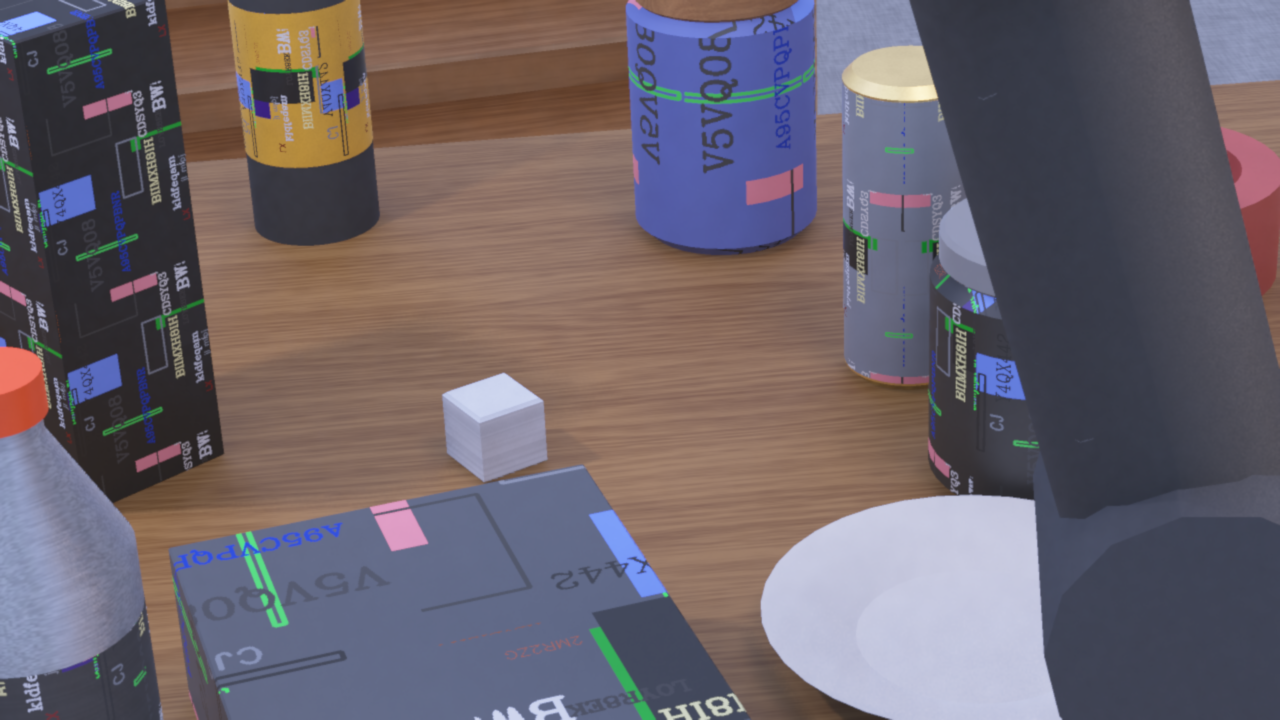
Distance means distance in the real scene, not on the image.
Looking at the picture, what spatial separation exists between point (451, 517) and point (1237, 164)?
450 millimetres

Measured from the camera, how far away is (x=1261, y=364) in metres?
0.69

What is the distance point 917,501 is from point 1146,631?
1.005 feet

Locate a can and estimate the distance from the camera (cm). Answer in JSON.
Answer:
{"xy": [892, 212], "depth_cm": 107.0}

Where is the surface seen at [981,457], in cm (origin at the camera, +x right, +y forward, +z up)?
(12.8, 100.5, -3.6)

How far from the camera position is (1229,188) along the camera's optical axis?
2.218 feet

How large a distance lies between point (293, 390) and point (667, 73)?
8.66 inches

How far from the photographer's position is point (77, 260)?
1.01 metres

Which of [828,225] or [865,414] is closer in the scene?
[865,414]

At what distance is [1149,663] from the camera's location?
2.291ft

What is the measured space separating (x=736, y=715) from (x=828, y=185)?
0.53 m

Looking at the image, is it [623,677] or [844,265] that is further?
[844,265]

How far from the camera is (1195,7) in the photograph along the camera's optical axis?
3.26 meters

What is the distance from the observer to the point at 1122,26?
0.64m

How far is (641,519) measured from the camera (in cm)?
102.7

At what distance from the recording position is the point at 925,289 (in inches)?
42.71

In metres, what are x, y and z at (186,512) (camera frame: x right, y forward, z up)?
(-0.177, 1.046, -0.059)

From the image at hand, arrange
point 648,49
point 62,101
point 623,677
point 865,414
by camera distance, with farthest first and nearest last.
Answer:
point 648,49 > point 865,414 > point 62,101 > point 623,677
